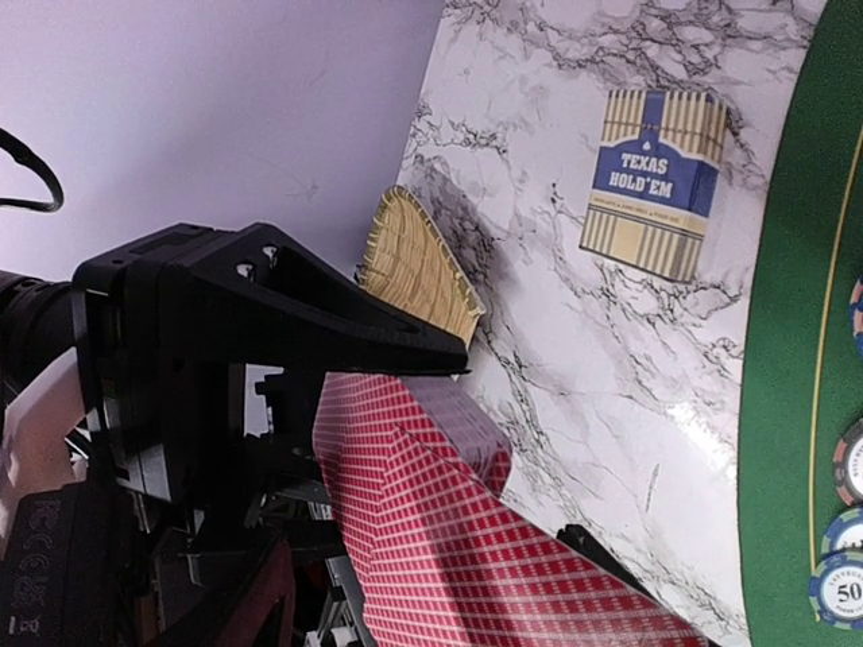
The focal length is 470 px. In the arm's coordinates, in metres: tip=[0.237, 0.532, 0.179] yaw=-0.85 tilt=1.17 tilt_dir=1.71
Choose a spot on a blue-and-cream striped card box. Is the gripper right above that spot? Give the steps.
Blue-and-cream striped card box: at (661, 148)
Going straight down, the gripper lands at: (425, 555)
Offset right in the image ≈ -0.024 m, ignoring height (the point only appears right of the landing spot because of the viewpoint)
Offset up in the image ≈ 0.139 m
Image right, in the arm's axes = (cos(yaw), sin(yaw)) = (cos(-0.85), sin(-0.85)) = (0.660, -0.751)
Image up, in the arm's axes = (-sin(yaw), cos(yaw)) = (0.751, 0.660)
Move = offset right × image right + offset up × image up = -0.024 × (0.660, -0.751) + 0.139 × (0.751, 0.660) = (0.089, 0.110) m
New position = tip + move = (0.237, 0.532) + (0.089, 0.110) = (0.326, 0.642) m
Distance to move = √(0.089² + 0.110²) = 0.141 m
Lined up (within 0.02 m)? 0.141 ≥ 0.02, so no
